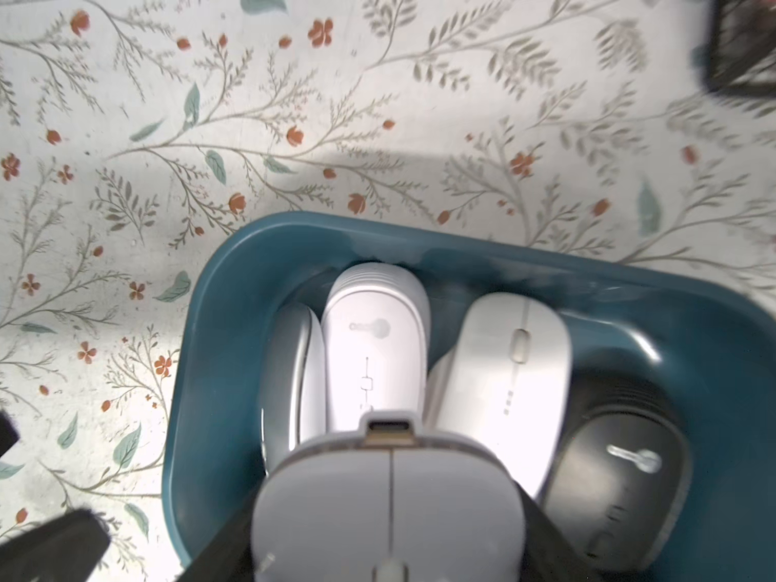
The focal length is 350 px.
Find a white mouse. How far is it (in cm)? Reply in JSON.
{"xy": [500, 373], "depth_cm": 16.4}
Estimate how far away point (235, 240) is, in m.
0.14
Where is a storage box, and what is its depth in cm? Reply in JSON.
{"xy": [713, 329], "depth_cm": 13.8}
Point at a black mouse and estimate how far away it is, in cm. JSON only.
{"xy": [618, 469], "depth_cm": 15.5}
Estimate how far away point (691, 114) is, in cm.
18.0
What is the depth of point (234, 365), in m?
0.17
